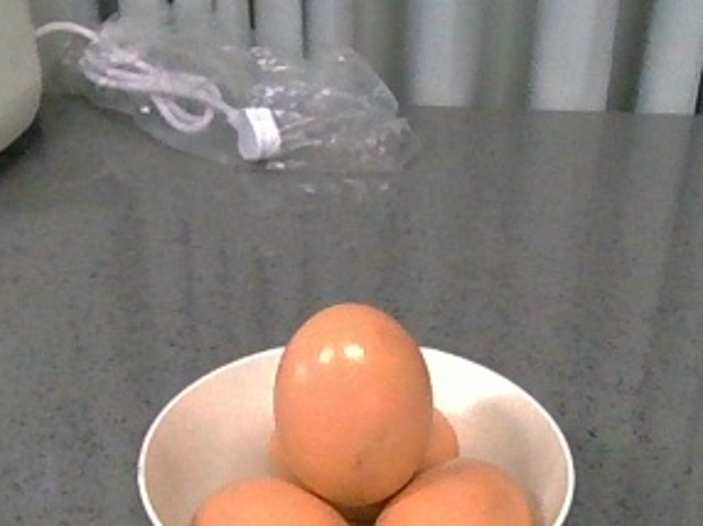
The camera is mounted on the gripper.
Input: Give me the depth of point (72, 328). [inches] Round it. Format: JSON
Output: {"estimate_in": 17}
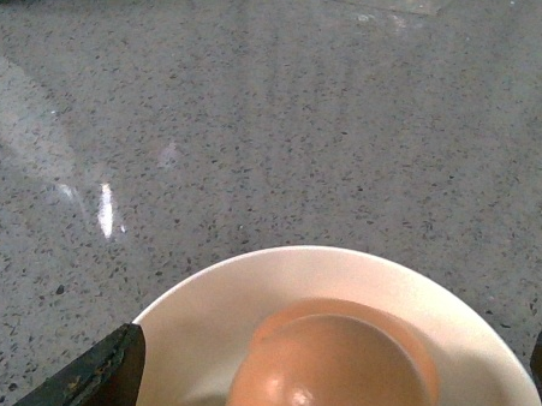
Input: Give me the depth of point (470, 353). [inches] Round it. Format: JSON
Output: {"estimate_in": 5}
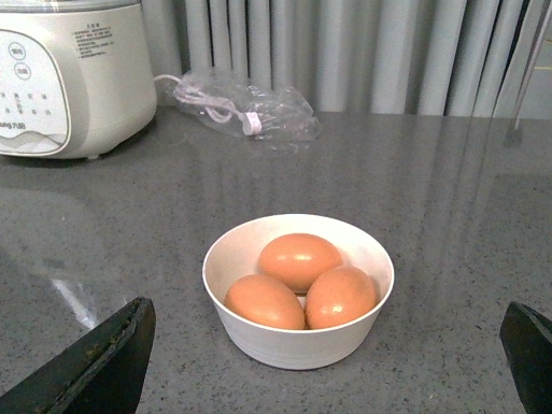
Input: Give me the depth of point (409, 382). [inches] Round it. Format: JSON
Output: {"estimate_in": 10}
